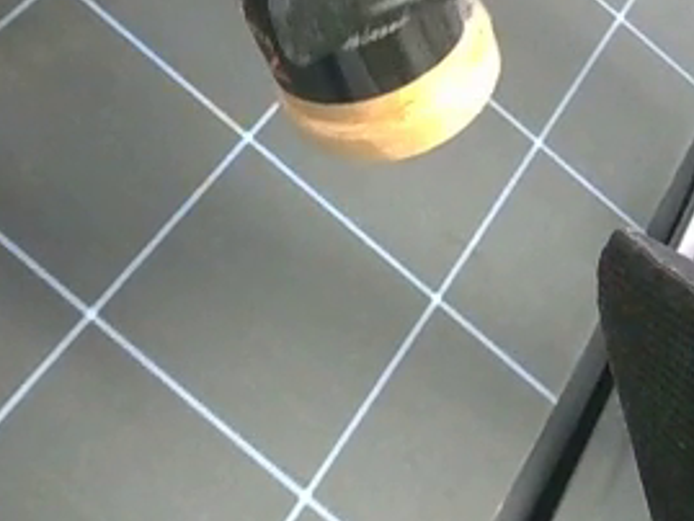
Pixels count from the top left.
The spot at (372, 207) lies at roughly 45 cm from the camera.
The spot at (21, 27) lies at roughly 41 cm from the camera.
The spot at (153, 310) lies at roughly 40 cm from the camera.
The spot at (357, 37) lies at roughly 15 cm from the camera.
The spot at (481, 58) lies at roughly 17 cm from the camera.
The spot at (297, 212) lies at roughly 44 cm from the camera.
